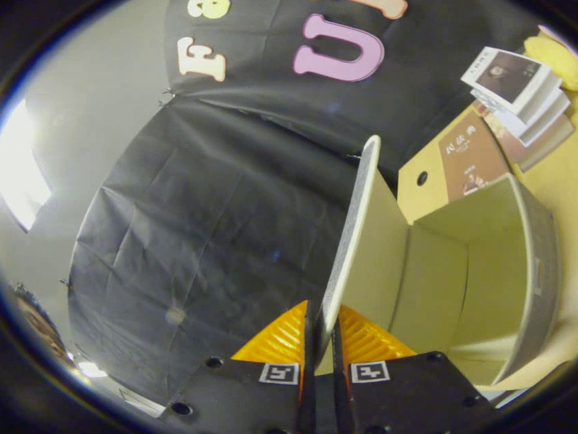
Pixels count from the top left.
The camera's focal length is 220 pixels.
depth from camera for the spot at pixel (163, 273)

About 71.6cm.

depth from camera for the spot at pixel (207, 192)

About 84.6cm.

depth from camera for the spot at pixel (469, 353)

About 17.3cm.

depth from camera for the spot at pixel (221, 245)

About 77.9cm.

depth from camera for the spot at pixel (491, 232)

About 23.4cm.

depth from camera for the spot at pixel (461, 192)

About 39.2cm.

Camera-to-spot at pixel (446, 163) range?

About 46.6cm.

